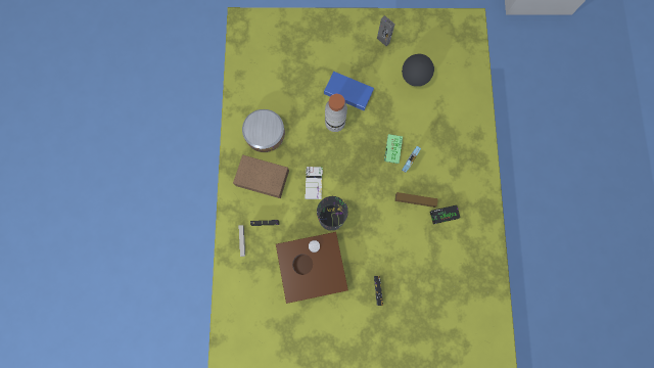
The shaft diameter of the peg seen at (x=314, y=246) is 2.2 centimetres.
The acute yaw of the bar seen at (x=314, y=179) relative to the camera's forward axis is 0 degrees.
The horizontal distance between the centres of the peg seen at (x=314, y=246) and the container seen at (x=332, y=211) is 6.9 centimetres.
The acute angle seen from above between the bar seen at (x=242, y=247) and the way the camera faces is 7 degrees.
